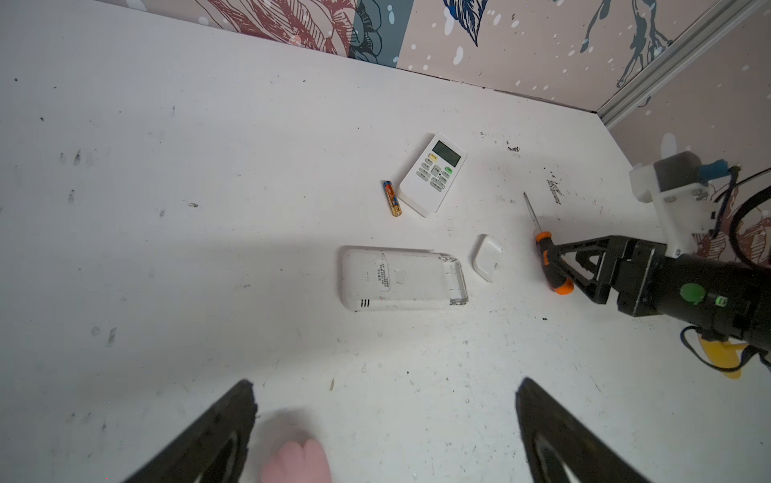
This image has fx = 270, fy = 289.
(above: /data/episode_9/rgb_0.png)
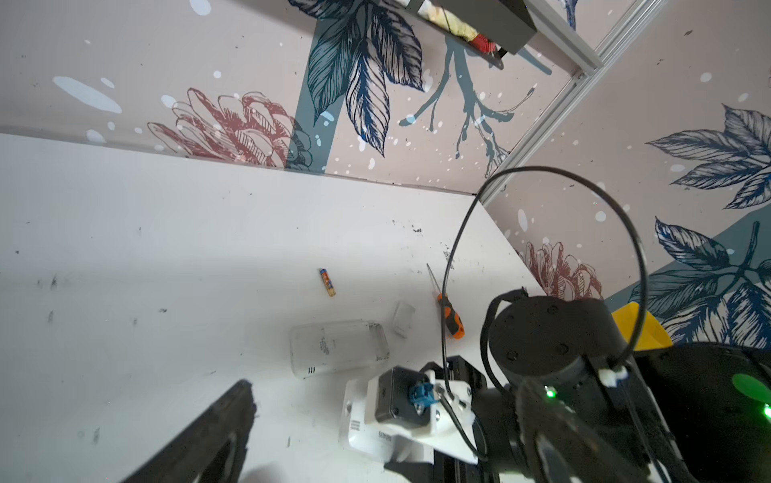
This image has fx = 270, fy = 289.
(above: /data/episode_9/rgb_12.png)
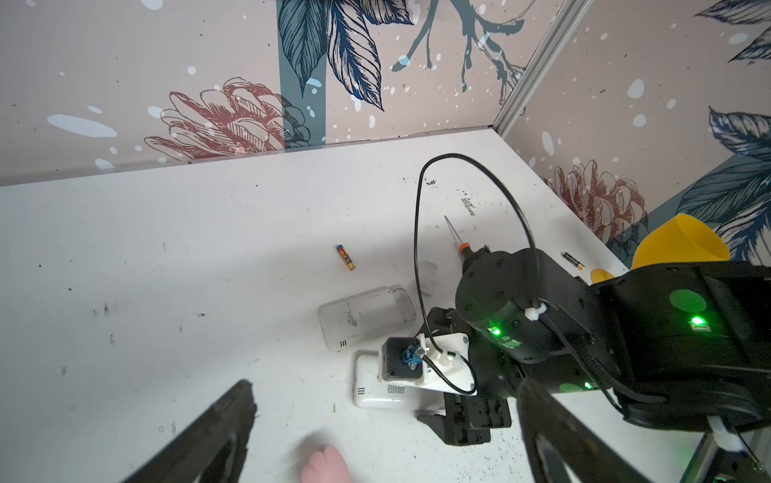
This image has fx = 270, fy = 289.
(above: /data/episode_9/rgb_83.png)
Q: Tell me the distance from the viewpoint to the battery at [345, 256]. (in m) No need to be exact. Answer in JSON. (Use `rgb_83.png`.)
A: {"answer_m": 0.42}
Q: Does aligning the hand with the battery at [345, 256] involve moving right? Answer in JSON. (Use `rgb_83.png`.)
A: {"answer": false}
